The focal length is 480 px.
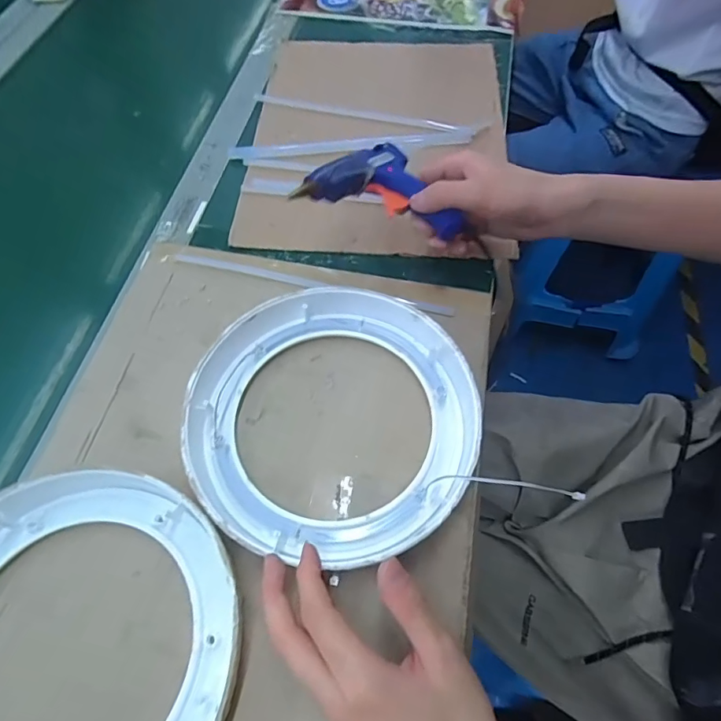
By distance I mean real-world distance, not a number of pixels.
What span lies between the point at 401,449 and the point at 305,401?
88mm

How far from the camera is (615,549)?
0.431 m

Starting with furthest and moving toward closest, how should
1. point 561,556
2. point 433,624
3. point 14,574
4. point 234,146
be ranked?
point 234,146
point 561,556
point 14,574
point 433,624

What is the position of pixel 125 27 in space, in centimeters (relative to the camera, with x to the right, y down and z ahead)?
(-46.8, -66.2, 94.6)

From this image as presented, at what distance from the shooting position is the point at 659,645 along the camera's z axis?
39.0 cm

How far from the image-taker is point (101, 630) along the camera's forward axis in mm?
316

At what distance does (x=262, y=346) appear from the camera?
1.290 ft

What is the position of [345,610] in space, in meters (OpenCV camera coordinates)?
(-0.011, 0.173, 0.330)

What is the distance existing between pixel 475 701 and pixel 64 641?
26.2 cm

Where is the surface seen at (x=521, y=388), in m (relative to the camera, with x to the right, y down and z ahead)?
(0.435, 0.075, 1.285)

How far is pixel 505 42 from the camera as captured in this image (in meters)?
0.635

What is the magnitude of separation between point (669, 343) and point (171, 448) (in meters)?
1.430

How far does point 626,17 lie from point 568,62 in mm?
127

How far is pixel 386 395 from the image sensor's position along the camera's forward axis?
0.394 metres

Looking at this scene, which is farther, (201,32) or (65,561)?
(201,32)

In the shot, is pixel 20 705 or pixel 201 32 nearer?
pixel 20 705

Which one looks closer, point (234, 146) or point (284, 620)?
point (284, 620)

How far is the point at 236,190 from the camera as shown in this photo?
51.3 centimetres

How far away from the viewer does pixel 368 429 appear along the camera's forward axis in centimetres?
38.3

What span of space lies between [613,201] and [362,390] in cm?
24.7

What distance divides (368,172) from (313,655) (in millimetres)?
339

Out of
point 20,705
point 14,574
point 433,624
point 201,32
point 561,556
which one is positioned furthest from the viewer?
point 201,32

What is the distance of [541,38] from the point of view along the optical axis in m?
0.906
